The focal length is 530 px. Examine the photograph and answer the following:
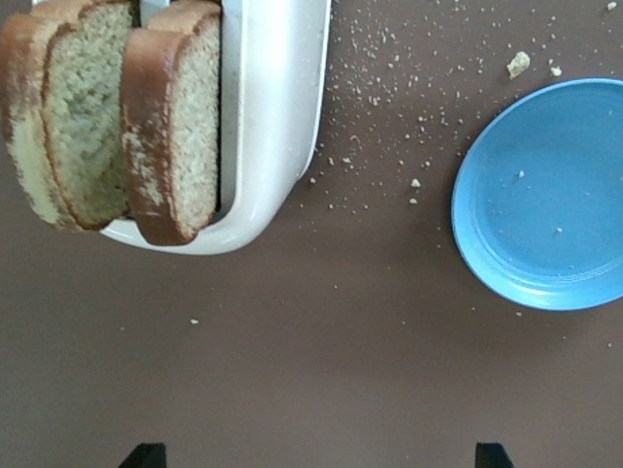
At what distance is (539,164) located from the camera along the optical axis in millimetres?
415

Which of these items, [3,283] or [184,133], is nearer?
[184,133]

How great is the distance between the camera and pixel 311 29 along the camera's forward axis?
1.063 ft

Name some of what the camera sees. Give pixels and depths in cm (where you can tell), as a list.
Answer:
- toaster [273,61]: 27.0 cm
- slices [110,115]
- blue plate [580,192]: 41.9 cm

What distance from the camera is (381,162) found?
0.440 m

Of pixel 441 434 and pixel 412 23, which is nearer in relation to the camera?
pixel 412 23

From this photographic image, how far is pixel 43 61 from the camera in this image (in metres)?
0.212

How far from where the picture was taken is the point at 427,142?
428 millimetres

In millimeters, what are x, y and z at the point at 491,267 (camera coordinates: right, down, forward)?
(158, 29, 448)

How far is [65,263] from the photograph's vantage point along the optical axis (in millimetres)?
527

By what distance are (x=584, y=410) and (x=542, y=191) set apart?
9.98 inches

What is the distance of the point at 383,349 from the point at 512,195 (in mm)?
198

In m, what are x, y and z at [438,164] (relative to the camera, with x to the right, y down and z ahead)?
(0.107, -0.058, 0.434)

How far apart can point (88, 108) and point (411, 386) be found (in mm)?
407

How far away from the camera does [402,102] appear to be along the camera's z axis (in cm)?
41.8

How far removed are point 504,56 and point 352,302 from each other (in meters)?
0.252

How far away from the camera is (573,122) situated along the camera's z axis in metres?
0.396

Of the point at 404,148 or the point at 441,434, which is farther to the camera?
the point at 441,434
